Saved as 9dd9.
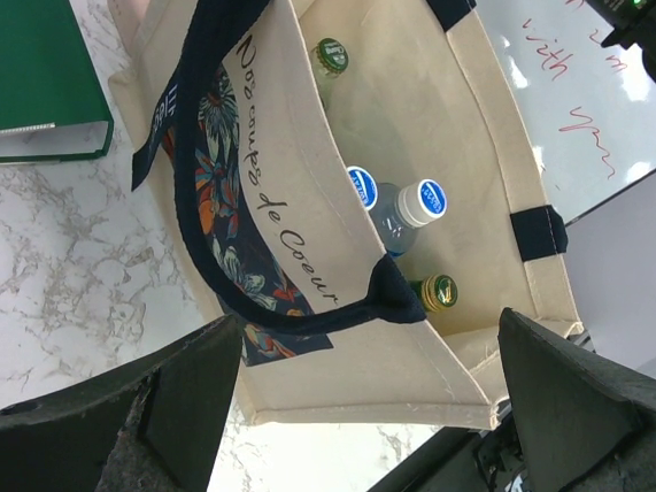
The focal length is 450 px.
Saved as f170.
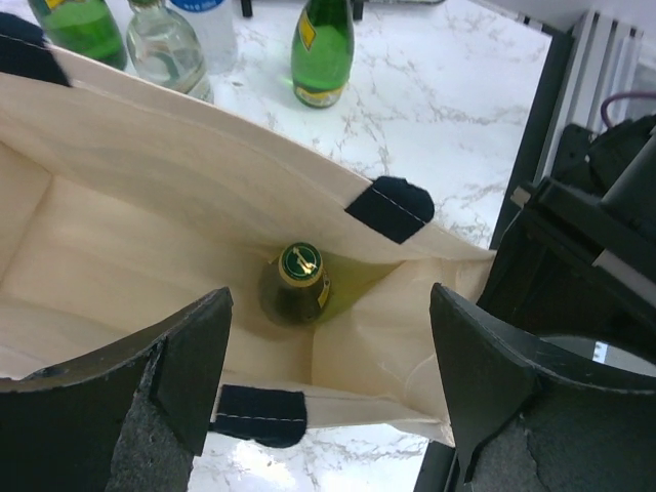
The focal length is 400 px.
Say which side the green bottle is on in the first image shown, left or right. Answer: Right.
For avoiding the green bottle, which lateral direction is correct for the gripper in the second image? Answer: Right.
